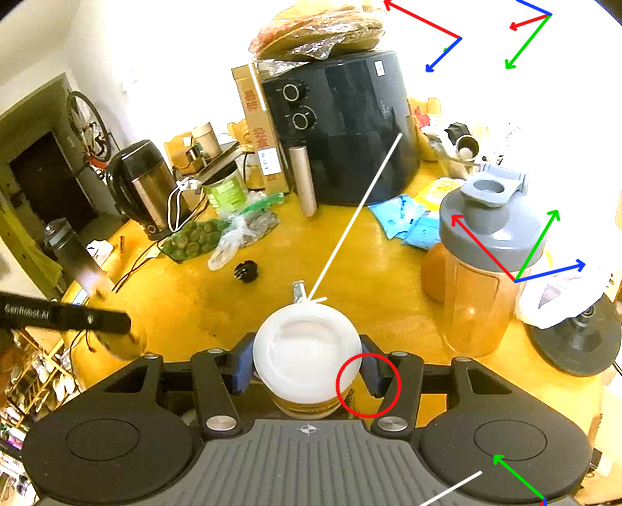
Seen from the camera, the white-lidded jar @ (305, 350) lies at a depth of 124 millimeters.
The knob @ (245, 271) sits 472 millimeters from the camera.
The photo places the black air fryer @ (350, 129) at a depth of 450 millimeters.
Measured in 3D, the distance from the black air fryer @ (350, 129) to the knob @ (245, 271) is 297 millimeters.
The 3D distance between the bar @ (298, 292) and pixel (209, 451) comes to 371 millimeters.
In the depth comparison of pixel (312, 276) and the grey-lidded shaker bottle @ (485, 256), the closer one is the grey-lidded shaker bottle @ (485, 256).
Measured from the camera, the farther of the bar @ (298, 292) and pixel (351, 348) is the bar @ (298, 292).
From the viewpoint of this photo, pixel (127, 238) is 847 millimeters away.
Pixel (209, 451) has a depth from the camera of 48 millimeters.
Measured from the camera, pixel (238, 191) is 647 millimeters away.
